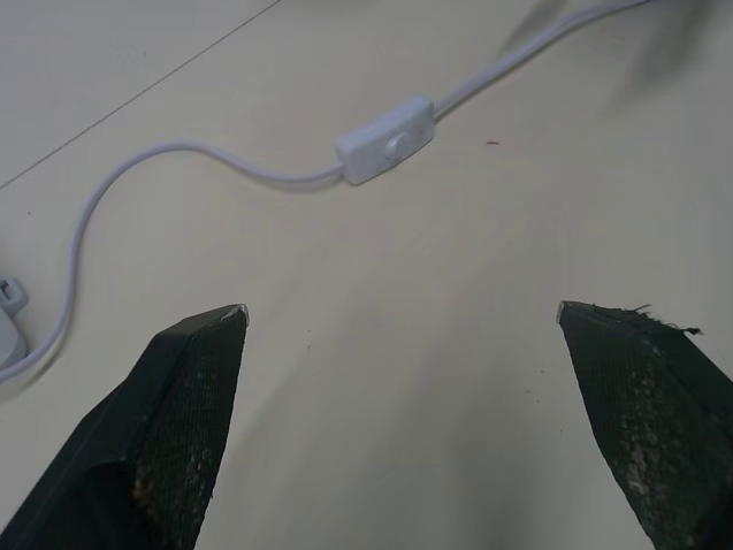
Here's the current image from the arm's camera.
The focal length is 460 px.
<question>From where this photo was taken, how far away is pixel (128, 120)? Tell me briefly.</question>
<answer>Pixel (128, 120) sits 288 mm from the camera.</answer>
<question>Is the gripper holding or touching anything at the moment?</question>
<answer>No, its two dark jaws are open with nothing between them.</answer>
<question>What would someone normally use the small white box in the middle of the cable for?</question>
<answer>Switching a device on or off.</answer>
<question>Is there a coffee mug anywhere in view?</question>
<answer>No, there isn't one.</answer>
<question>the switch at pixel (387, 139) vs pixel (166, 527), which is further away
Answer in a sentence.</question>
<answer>Comparing pixel (166, 527) and the switch at pixel (387, 139), the more distant object is the switch at pixel (387, 139).</answer>
